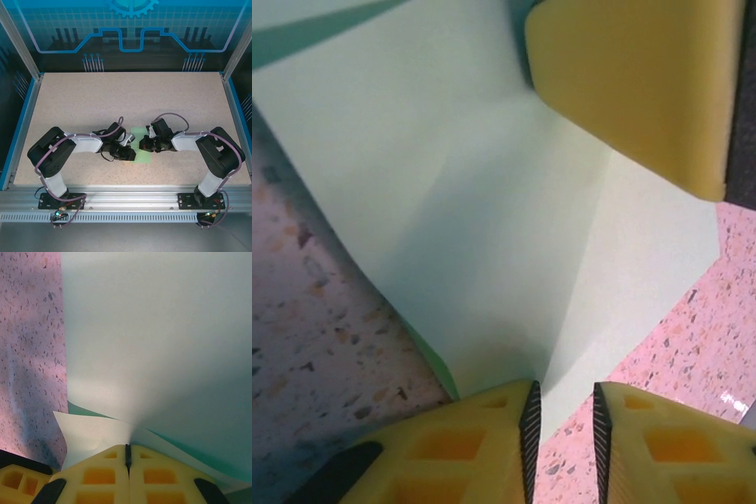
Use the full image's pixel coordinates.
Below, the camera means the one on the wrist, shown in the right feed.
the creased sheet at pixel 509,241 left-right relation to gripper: left
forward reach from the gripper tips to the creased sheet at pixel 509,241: 0.2 inches
